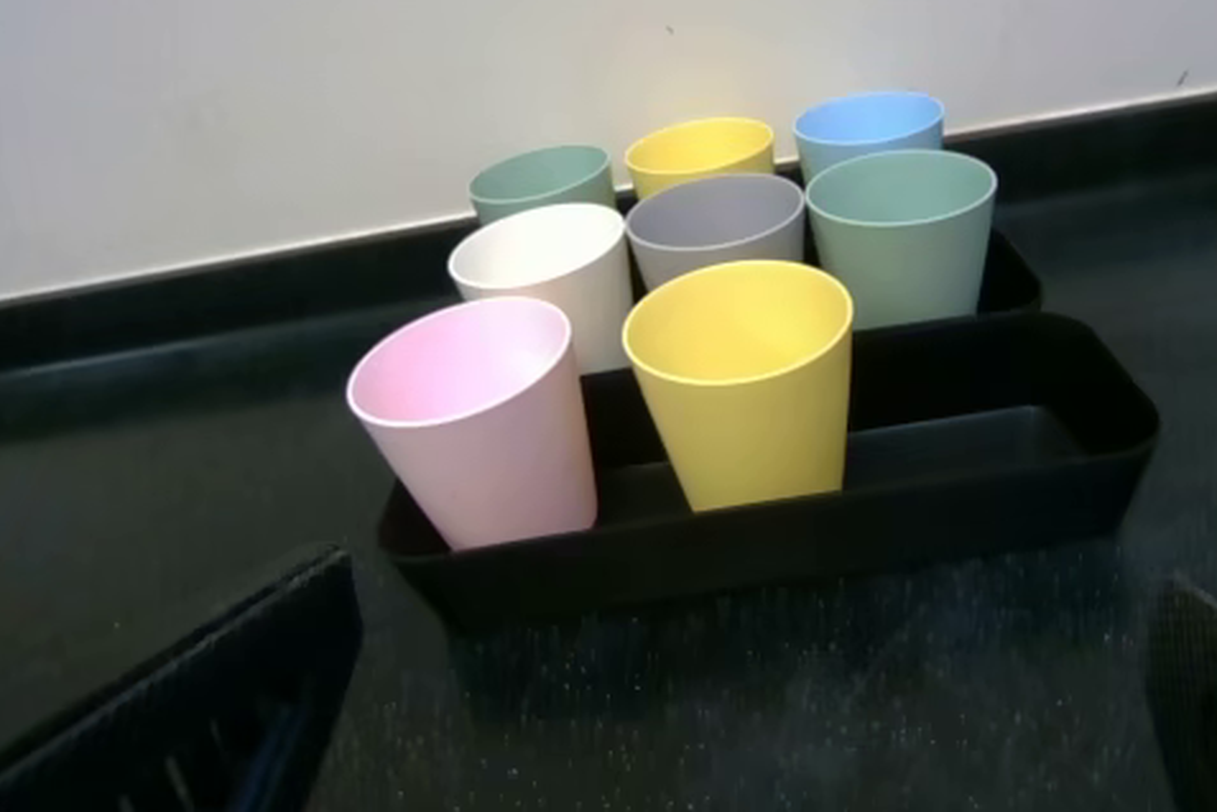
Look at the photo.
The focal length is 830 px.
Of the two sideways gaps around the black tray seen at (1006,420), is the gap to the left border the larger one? yes
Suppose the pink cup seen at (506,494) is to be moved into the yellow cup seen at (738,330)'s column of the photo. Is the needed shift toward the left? no
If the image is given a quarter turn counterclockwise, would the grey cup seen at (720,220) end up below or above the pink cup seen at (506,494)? above
